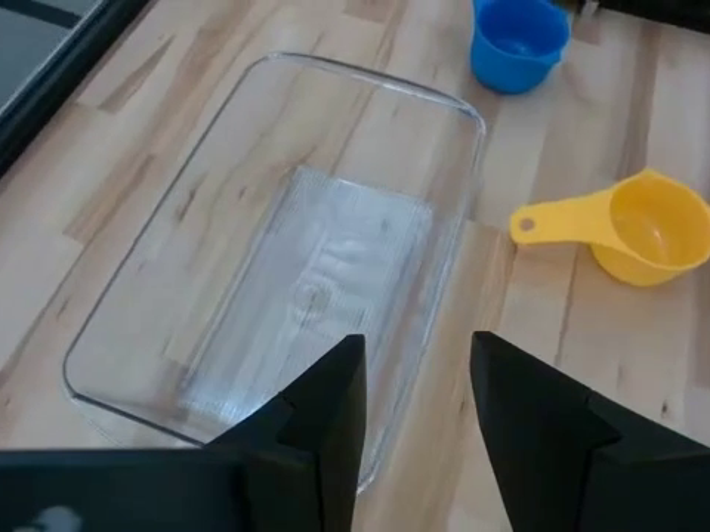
Query: The blue cup located at (522,28) lands on which side, left or right, if the image is flipped side-to-side?
(a) left (b) right
Result: (a) left
Query: If the two objects switched spots, which would shift left in the camera's view, the blue cup located at (522,28) or the yellow cup located at (651,228)?
(a) the yellow cup (b) the blue cup
Result: (a) the yellow cup
Query: To put the yellow cup located at (651,228) dead centre, is aiming the camera a bit more to the left the correct fix?
(a) no (b) yes
Result: (a) no
